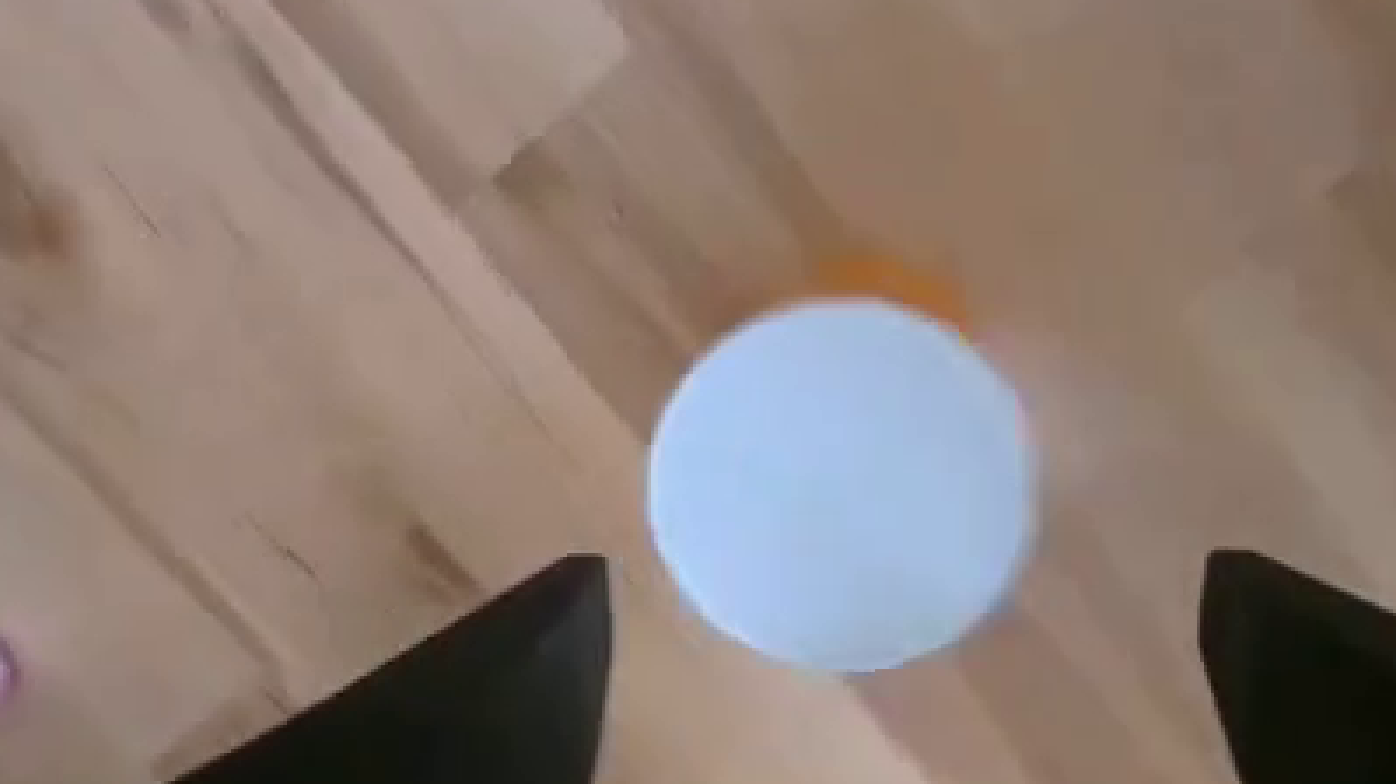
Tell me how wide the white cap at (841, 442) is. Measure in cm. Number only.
4.2

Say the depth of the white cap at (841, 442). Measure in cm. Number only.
12.3

